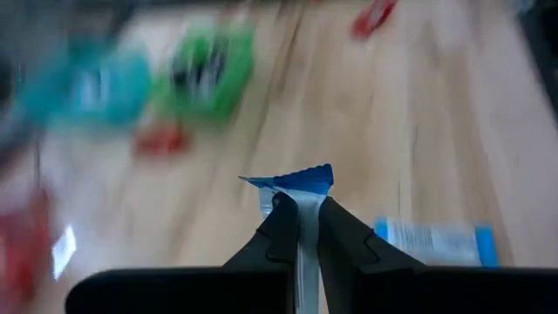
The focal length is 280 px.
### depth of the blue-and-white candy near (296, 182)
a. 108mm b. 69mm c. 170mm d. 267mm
a.

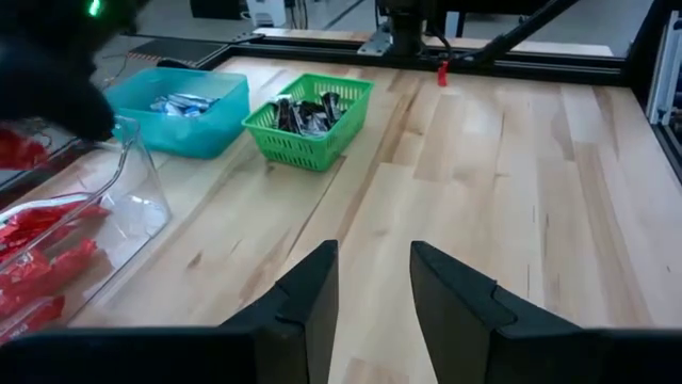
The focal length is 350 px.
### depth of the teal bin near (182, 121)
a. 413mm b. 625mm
a.

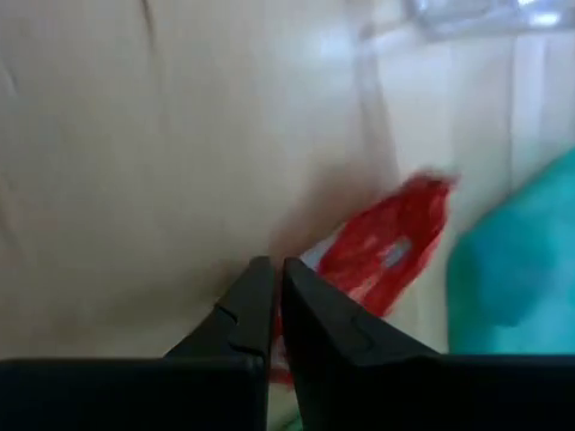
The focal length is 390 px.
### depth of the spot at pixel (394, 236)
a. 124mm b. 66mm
a.

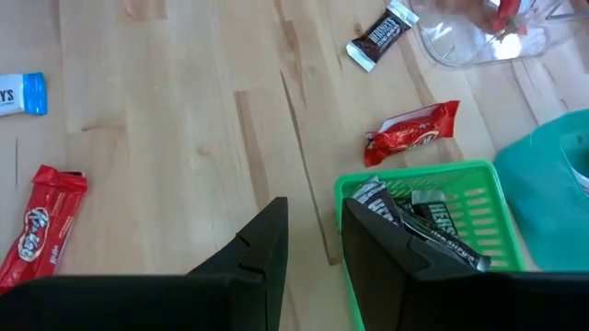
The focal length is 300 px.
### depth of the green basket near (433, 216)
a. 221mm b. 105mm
a.

